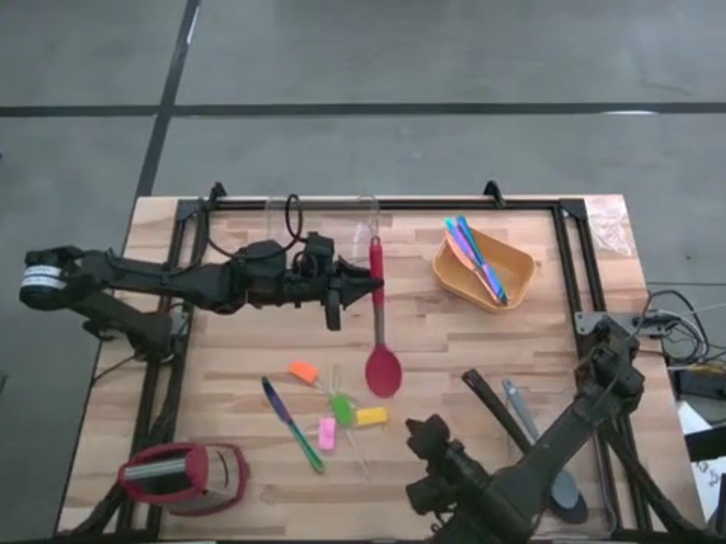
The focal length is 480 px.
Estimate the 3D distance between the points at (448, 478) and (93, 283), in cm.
57.1
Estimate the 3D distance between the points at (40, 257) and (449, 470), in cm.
66.4
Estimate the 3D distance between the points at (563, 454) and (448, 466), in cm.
17.1
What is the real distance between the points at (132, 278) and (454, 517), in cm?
55.9
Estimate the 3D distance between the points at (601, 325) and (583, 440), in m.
0.38
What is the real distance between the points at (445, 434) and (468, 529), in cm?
12.1
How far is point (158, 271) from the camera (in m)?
0.71
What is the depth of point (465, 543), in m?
0.62
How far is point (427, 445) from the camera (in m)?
0.67
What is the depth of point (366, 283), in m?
0.77
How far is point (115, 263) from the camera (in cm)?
68.6
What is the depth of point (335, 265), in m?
0.81
